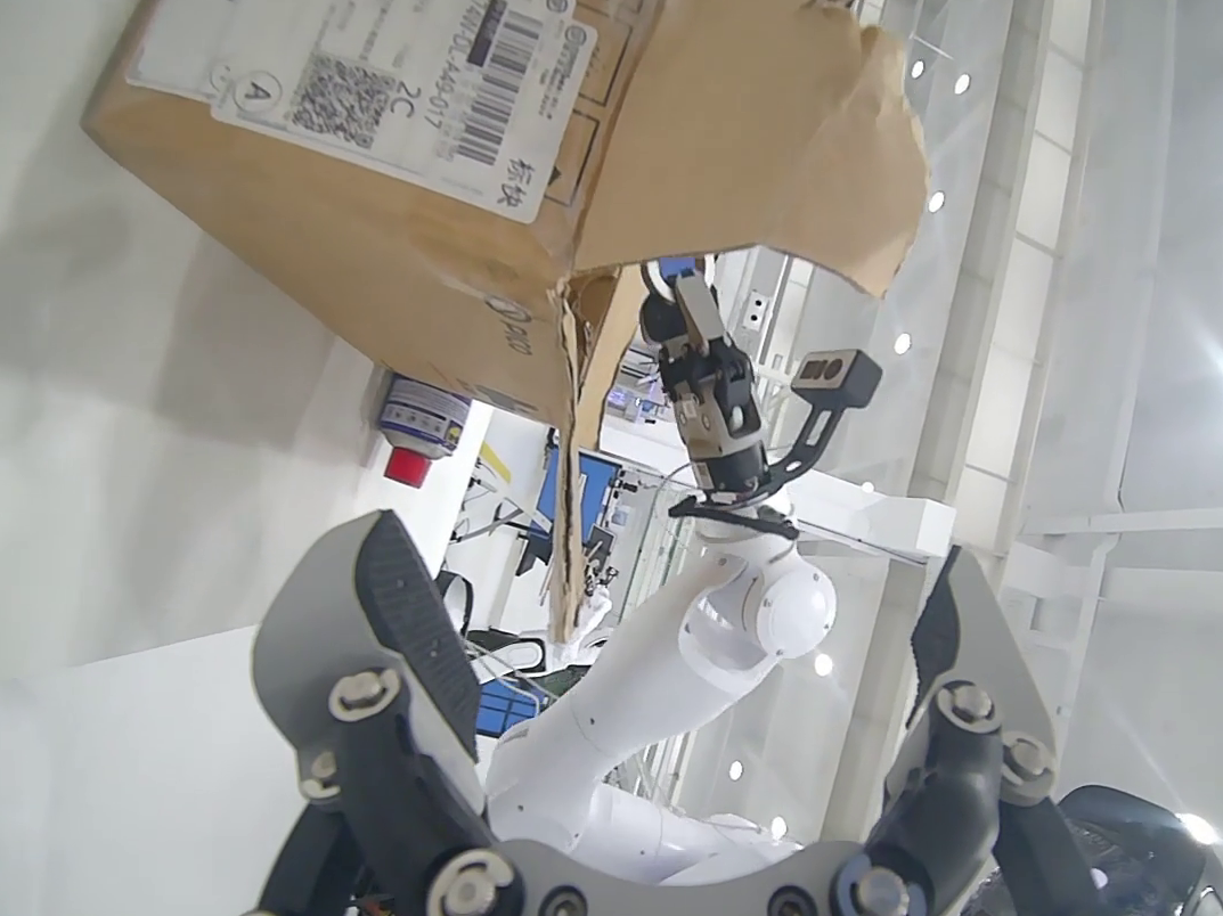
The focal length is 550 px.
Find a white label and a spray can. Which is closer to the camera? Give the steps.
White label: at (432, 68), depth ≈ 16.3 cm
Spray can: at (422, 419), depth ≈ 44.9 cm
Depths: 16.3 < 44.9
Closer to the camera: white label
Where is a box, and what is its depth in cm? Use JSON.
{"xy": [731, 111], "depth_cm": 14.4}
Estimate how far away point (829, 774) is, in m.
5.955
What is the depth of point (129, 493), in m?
0.219
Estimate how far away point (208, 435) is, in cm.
25.9
